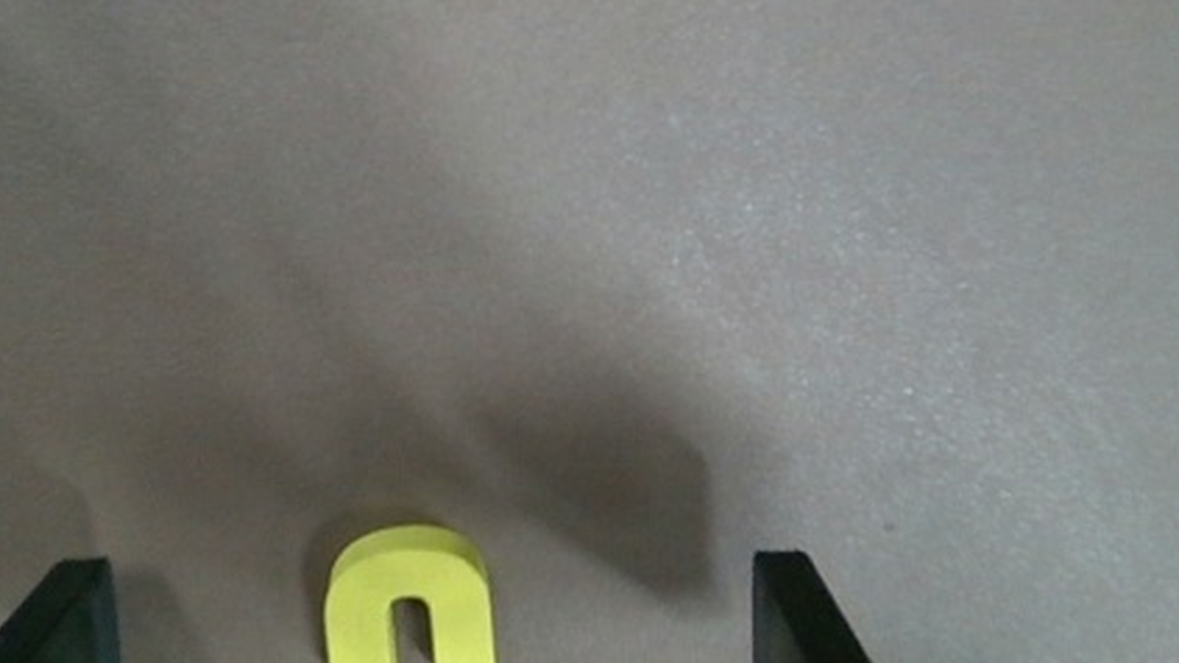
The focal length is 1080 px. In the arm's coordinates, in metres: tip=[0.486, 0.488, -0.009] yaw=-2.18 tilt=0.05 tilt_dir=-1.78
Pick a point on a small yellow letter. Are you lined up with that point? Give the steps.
Small yellow letter: pixel (408, 572)
Going straight down, the gripper lands at: (436, 569)
Error right in the image ~ -0.003 m
Error up in the image ~ 0.006 m
Image right, in the arm's axes = (cos(yaw), sin(yaw)) = (cos(-2.18), sin(-2.18)) = (-0.572, -0.820)
Image up, in the arm's axes = (-sin(yaw), cos(yaw)) = (0.820, -0.572)
Move = error right * image right + error up * image up = -0.003 * (-0.572, -0.820) + 0.006 * (0.820, -0.572) = (0.007, -0.001) m
Target = tip + move = (0.486, 0.488) + (0.007, -0.001) = (0.493, 0.487) m
Length of the move = sqrt(0.007**2 + (-0.001)**2) = 0.007 m
Lined up (within 0.02 m)? 0.007 < 0.02, so yes
